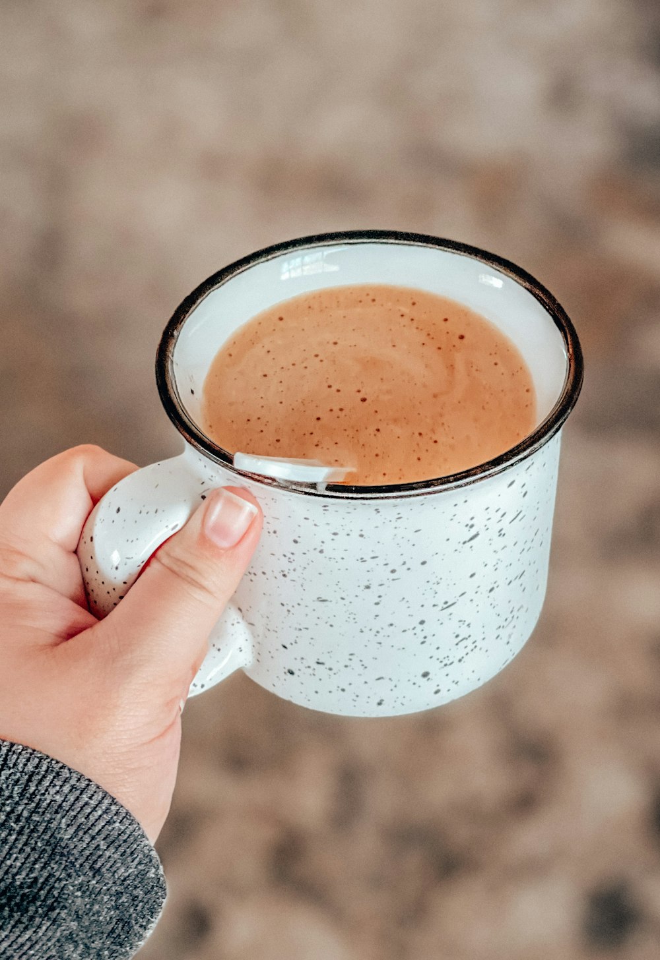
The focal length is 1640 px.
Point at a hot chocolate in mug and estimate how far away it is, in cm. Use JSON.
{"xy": [343, 541], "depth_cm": 34.3}
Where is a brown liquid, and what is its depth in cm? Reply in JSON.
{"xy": [370, 386], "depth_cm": 38.8}
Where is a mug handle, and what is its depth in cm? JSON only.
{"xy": [139, 539], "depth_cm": 35.7}
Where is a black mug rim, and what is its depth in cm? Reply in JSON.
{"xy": [383, 490], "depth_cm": 32.9}
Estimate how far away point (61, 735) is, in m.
0.355
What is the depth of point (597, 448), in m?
0.514
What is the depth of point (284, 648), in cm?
37.8
